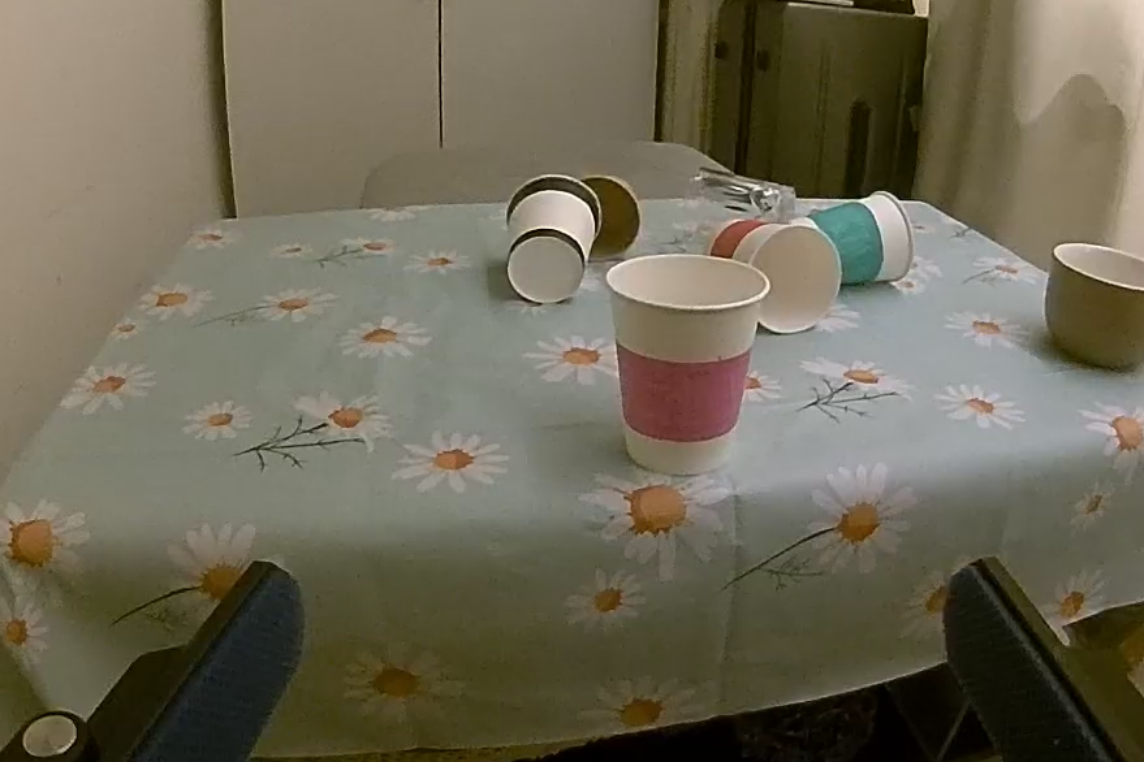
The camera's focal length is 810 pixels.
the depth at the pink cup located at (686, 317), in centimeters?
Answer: 34.3
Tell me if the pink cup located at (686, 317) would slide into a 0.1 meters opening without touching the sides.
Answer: Yes.
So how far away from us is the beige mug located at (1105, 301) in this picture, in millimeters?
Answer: 482
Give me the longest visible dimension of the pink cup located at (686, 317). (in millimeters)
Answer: 109
